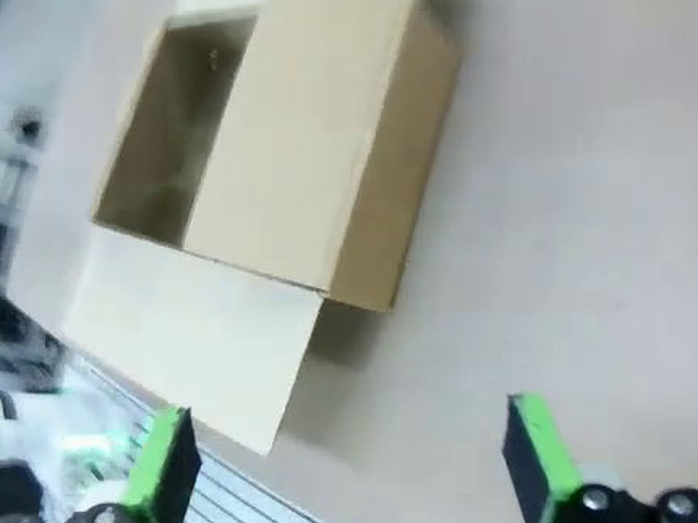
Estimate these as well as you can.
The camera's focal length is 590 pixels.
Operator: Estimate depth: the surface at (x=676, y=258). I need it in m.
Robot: About 0.390 metres.
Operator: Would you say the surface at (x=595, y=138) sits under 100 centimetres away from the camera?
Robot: Yes.
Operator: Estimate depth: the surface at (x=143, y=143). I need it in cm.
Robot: About 65.1 centimetres.
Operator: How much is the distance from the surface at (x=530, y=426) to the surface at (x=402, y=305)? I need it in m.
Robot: About 0.386 metres.
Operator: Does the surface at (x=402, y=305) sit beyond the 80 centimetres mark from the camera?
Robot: No.
